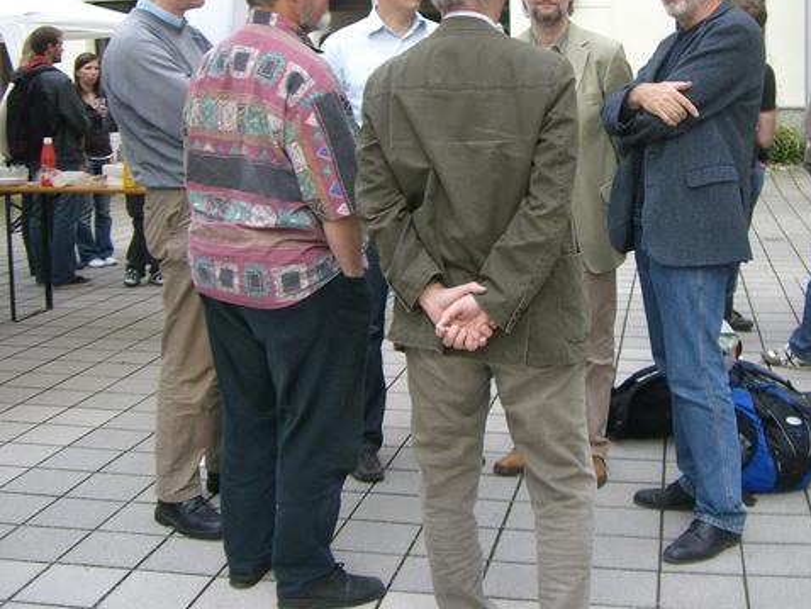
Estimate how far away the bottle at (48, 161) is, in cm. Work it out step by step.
Opposite edges: (49, 137), (46, 185)
Actual size ~ 27.0 cm
Size in the image = sqrt((49 - 46)**2 + (185 - 137)**2) = 48 px
Focal length ~ 1190 px
Depth = focal length * actual size / size in the image = 1190 * 27.0 / 48 = 669.4 cm
